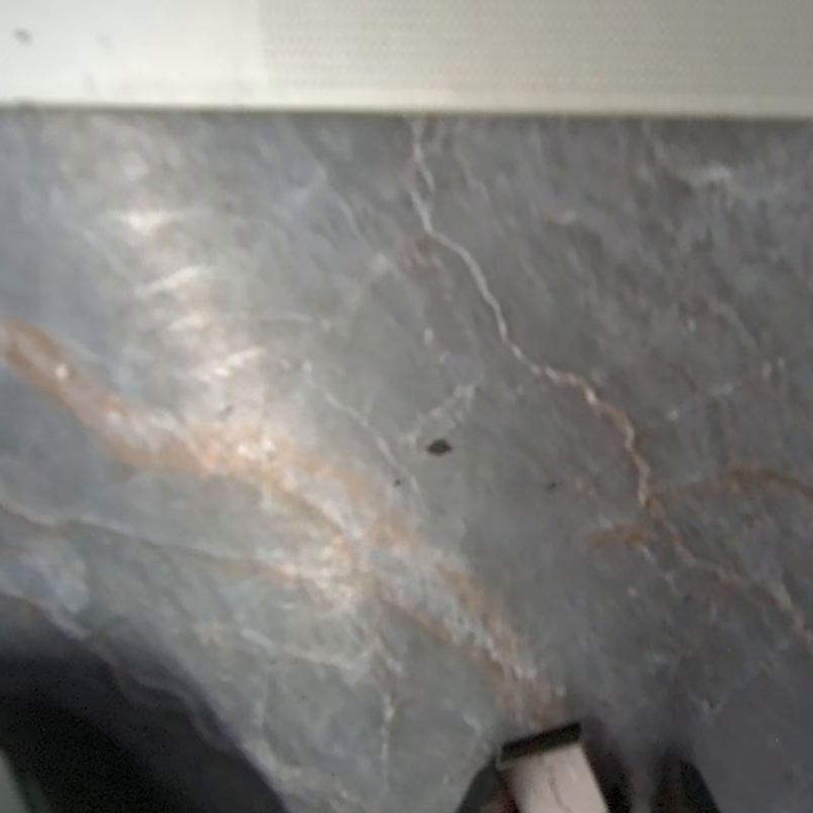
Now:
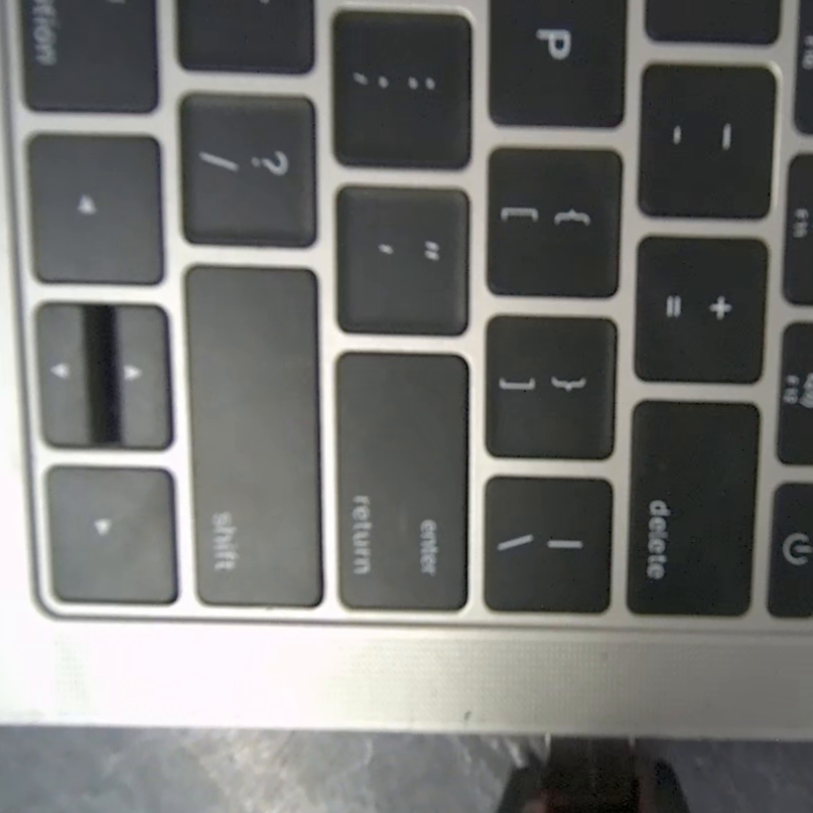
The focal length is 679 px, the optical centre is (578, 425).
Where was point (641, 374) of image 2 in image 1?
out of view
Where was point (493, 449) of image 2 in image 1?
out of view
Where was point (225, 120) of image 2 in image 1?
out of view
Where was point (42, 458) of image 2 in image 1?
out of view
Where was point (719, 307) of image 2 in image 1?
out of view
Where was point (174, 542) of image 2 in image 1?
out of view
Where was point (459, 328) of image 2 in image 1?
out of view
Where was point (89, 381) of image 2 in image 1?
out of view
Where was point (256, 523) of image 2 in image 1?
out of view
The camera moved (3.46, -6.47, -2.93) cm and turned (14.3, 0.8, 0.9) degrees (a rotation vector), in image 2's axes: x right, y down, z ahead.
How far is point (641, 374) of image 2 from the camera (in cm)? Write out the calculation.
In image 1: out of view, so can't triangulate
Depth by eye ≈ 8.3 cm
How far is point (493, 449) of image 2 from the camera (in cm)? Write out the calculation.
In image 1: out of view, so can't triangulate
Depth by eye ≈ 8.3 cm
